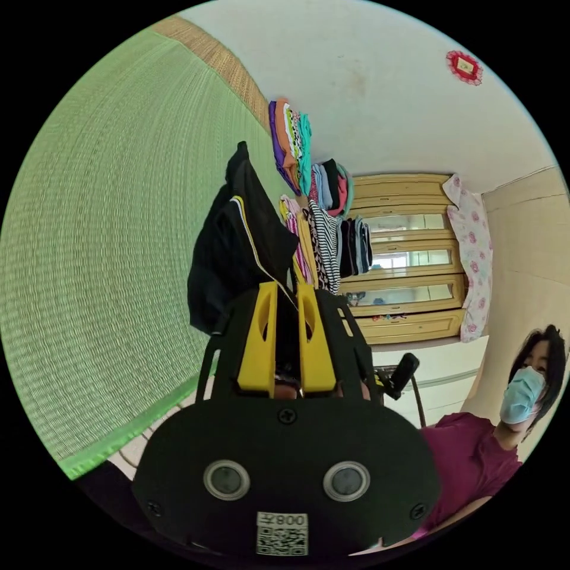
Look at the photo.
1. What's the camera depth reading for the surface at (413, 283)? Use millimeters. Answer in JSON.
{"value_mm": 1702}
2. The surface at (139, 272) is how far from the camera? Use millimeters. Answer in JSON.
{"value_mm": 181}
3. How far does the surface at (279, 159) lie from the point of view of this shot? Use millimeters. Answer in JSON.
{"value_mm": 725}
4. The surface at (156, 205) and the surface at (290, 248): how much farther off is the second one? Use millimeters. Answer in JSON.
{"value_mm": 537}
5. Between the surface at (414, 255) and the surface at (178, 242), how far is it? Use millimeters. Answer in JSON.
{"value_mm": 2266}
6. What's the depth of the surface at (178, 242) in this frame? Use millimeters. Answer in JSON.
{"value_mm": 248}
